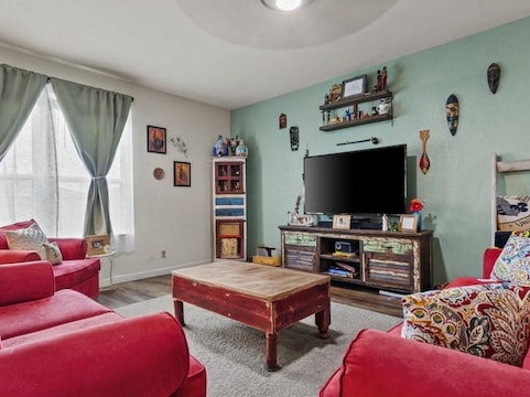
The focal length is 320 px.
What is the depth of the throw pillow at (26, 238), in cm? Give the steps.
Edge pixels: (6, 240), (47, 240)
True size ≈ 33.9 cm
Apparent size = 47 − 6 = 41 px
Distance = focal length × true size ÷ apparent size = 320 × 33.9 ÷ 41 = 264.6 cm
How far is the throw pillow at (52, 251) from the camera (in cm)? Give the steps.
Edge pixels: (49, 241), (57, 265)
True size ≈ 21.4 cm
Apparent size = √((57 − 49)² + (265 − 241)²) = 25 px
Distance = focal length × true size ÷ apparent size = 320 × 21.4 ÷ 25 = 273.9 cm
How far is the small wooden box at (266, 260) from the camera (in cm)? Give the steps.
Edge pixels: (252, 260), (280, 261)
True size ≈ 39.5 cm
Apparent size = √((280 − 252)² + (261 − 260)²) = 28 px
Distance = focal length × true size ÷ apparent size = 320 × 39.5 ÷ 28 = 451.4 cm
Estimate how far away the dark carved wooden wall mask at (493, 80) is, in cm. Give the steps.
Edge pixels: (493, 62), (493, 94)
True size ≈ 29.1 cm
Apparent size = 94 − 62 = 32 px
Distance = focal length × true size ÷ apparent size = 320 × 29.1 ÷ 32 = 291.0 cm
